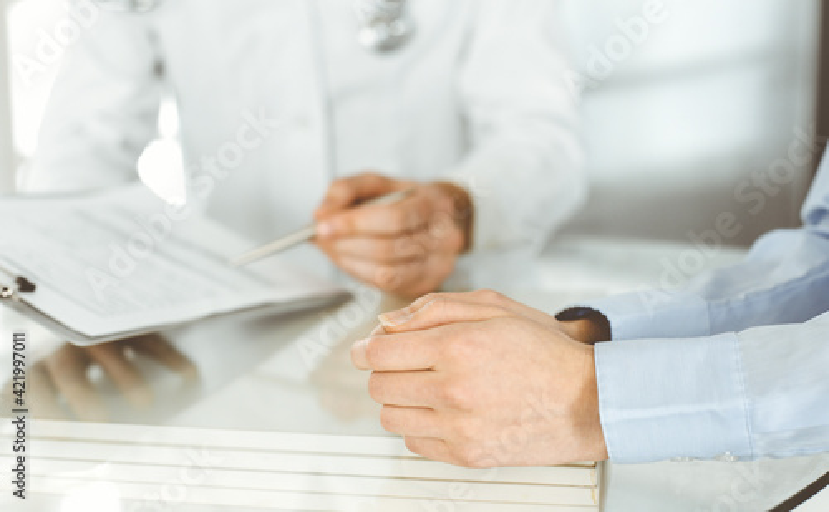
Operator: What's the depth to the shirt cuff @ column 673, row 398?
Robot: Approximately 503mm.
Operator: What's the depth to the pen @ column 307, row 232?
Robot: Approximately 731mm.
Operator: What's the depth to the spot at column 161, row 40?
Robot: Approximately 984mm.
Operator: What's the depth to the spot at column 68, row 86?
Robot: Approximately 929mm.
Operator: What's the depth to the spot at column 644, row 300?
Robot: Approximately 572mm.
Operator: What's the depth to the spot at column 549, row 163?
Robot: Approximately 899mm.
